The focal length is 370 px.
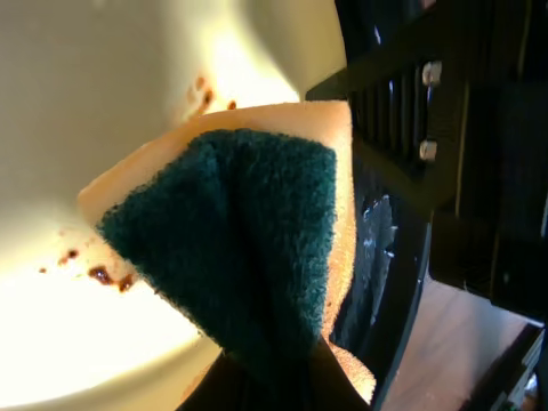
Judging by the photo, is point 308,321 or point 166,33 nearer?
point 308,321

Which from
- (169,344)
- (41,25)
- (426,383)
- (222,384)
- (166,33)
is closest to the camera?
(222,384)

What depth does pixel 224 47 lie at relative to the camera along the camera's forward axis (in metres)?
0.134

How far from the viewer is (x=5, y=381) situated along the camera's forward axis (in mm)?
111

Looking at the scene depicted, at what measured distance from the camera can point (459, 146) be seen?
8.7 centimetres

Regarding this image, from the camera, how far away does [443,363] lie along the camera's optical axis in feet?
1.194

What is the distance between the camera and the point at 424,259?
0.896ft

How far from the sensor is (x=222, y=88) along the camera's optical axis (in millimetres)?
137

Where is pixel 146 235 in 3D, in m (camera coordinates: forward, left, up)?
(0.061, 0.021, -0.005)

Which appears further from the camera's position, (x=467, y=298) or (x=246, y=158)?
(x=467, y=298)

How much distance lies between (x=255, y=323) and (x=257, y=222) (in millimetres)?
19

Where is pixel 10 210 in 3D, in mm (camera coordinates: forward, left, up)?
(103, 74, -1)

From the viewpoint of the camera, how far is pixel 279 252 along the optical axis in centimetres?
6.5

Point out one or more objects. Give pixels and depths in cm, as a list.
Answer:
- green-faced sponge (232, 239): 6.6 cm

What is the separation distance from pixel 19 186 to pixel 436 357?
0.363m

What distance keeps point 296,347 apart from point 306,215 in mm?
24

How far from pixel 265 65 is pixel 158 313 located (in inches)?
4.11

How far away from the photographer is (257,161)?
0.212 ft
